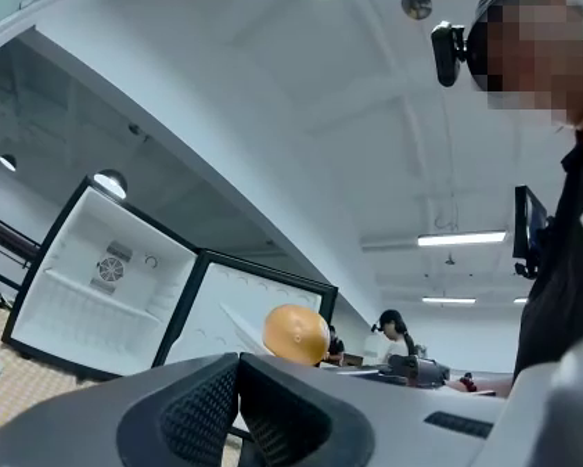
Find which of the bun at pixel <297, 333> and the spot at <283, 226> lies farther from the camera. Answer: It's the spot at <283, 226>.
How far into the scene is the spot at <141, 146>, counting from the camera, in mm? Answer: Looks like 2345 mm.
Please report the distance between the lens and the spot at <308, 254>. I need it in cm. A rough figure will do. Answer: 287 cm from the camera.
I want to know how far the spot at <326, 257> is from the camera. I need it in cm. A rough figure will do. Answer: Looks like 333 cm.
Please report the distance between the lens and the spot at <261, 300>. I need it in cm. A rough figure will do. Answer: 57 cm from the camera.
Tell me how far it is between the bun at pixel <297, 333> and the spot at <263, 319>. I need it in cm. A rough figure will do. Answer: 36 cm
